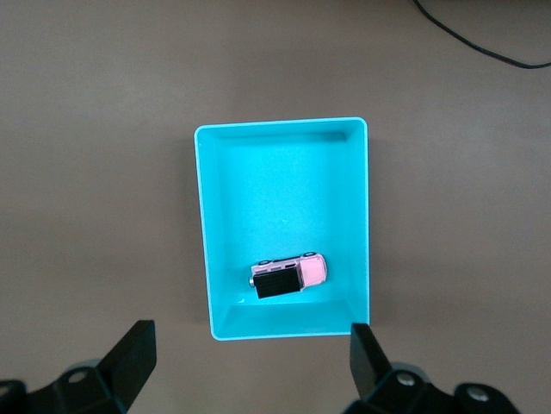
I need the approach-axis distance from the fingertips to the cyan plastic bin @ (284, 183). 41.3 centimeters more.
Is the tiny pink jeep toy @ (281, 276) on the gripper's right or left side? Right.
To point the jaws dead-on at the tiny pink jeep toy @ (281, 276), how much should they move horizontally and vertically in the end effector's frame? To center the tiny pink jeep toy @ (281, 276) on the tool axis, the gripper moves 2.1 centimeters right and 9.3 centimeters down.
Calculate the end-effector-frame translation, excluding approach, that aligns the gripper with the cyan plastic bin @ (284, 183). 2.6 centimeters right and 5.5 centimeters up to line up with the cyan plastic bin @ (284, 183).
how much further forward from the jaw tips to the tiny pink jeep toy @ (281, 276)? The tiny pink jeep toy @ (281, 276) is 36.7 centimeters ahead.
